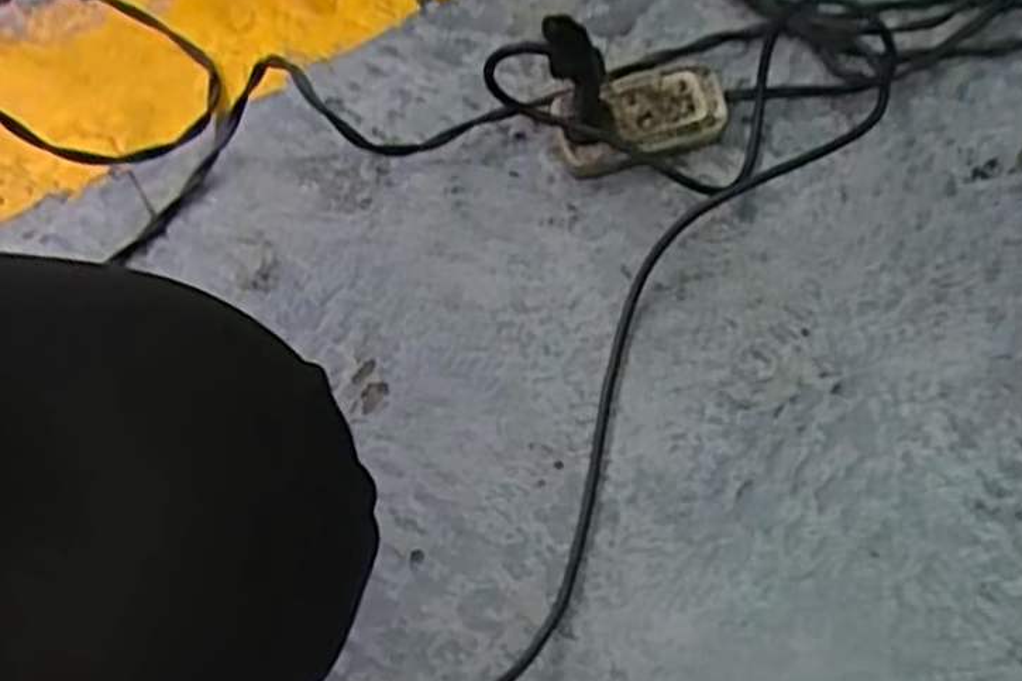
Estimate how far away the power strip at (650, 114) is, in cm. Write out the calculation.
Edge pixels: (555, 139), (724, 95)
True span ≈ 11.8 cm
Apparent span = √((724 - 555)² + (139 - 95)²) = 175 px
Focal length ≈ 990 px
Distance from the camera = focal length · true span / apparent span = 990 · 11.8 / 175 = 66.8 cm
